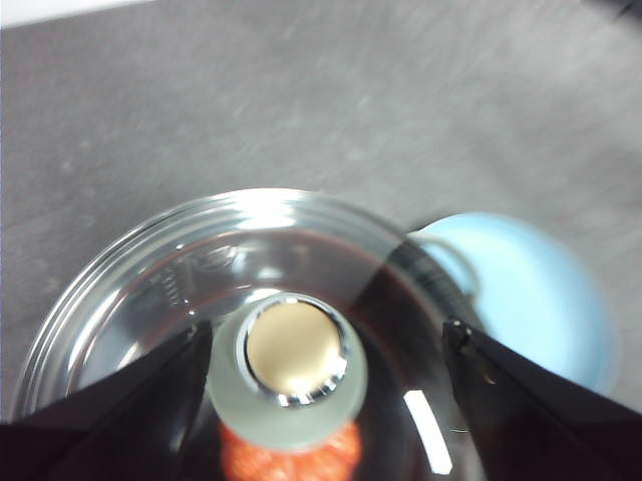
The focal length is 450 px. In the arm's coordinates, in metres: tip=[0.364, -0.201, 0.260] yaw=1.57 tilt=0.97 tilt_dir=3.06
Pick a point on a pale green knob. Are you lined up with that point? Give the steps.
Pale green knob: at (290, 366)
Where the gripper would land if lowered straight down: (310, 391)
Gap right in the picture ≈ -0.008 m
Gap up in the picture ≈ 0.009 m
Picture right, in the arm's axes = (cos(yaw), sin(yaw)) = (cos(1.57), sin(1.57)) = (0.001, 1.000)
Picture up, in the arm's axes = (-sin(yaw), cos(yaw)) = (-1.000, 0.001)
Move = gap right × picture right + gap up × picture up = -0.008 × (0.001, 1.000) + 0.009 × (-1.000, 0.001) = (-0.009, -0.008) m
Target = tip + move = (0.364, -0.201) + (-0.009, -0.008) = (0.355, -0.209) m
Distance to move = √((-0.009)² + (-0.008)²) = 0.012 m
Lined up (within 0.02 m)? 0.012 < 0.02, so yes
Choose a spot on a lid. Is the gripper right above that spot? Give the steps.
Lid: at (191, 282)
Where the gripper would land if lowered straight down: (310, 391)
Gap right in the picture ≈ -0.066 m
Gap up in the picture ≈ 0.081 m
Picture right, in the arm's axes = (cos(yaw), sin(yaw)) = (cos(1.57), sin(1.57)) = (0.001, 1.000)
Picture up, in the arm's axes = (-sin(yaw), cos(yaw)) = (-1.000, 0.001)
Move = gap right × picture right + gap up × picture up = -0.066 × (0.001, 1.000) + 0.081 × (-1.000, 0.001) = (-0.081, -0.066) m
Target = tip + move = (0.364, -0.201) + (-0.081, -0.066) = (0.283, -0.267) m
Distance to move = √((-0.081)² + (-0.066)²) = 0.104 m
Lined up (within 0.02 m)? 0.104 ≥ 0.02, so no
